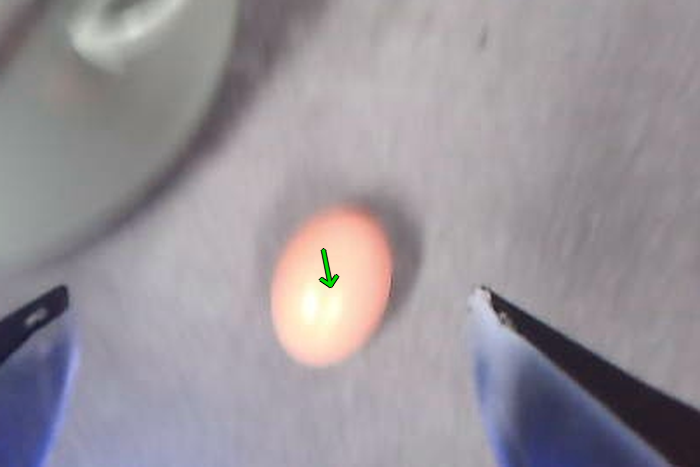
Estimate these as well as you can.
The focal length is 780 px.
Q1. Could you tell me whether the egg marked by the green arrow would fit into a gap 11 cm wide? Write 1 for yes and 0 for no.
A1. 1

